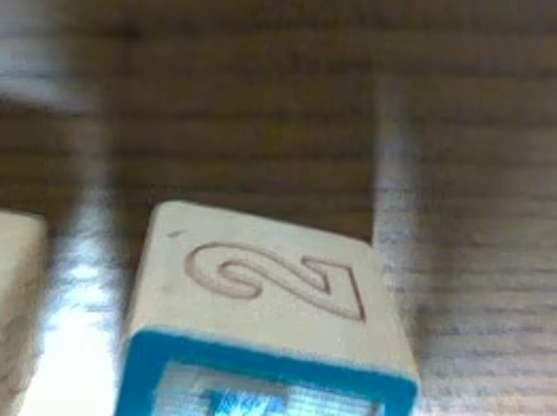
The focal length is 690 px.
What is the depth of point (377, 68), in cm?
8.4
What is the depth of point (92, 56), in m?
0.08
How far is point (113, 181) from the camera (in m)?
0.09
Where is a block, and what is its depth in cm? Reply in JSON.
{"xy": [271, 376], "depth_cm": 7.0}
